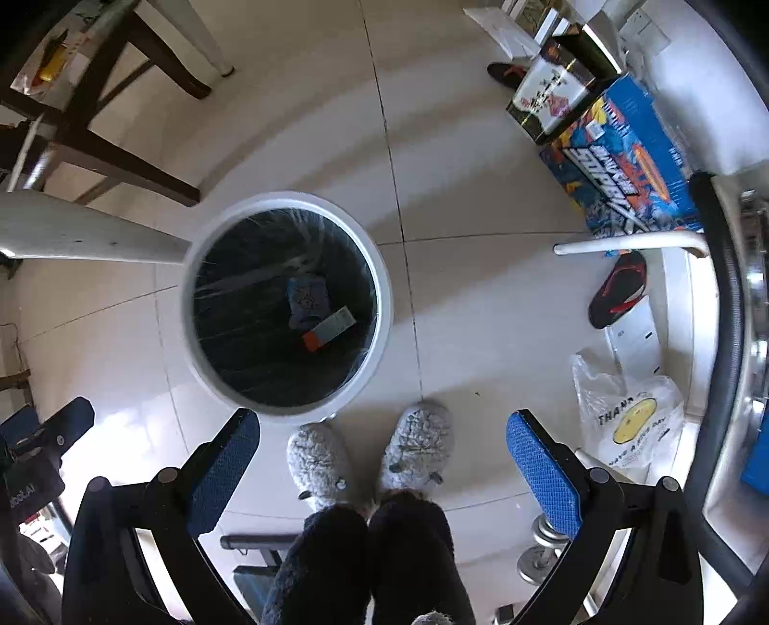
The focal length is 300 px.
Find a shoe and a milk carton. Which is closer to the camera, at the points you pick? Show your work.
Shoe: at (618, 289), depth ~ 51.9 cm
Milk carton: at (329, 328), depth ~ 46.1 cm
Comparison: 46.1 < 51.9
Answer: milk carton
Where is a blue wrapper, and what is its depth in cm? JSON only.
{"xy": [308, 296], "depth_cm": 47.9}
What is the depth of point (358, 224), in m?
0.276
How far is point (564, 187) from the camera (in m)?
0.519
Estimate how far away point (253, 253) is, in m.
0.377
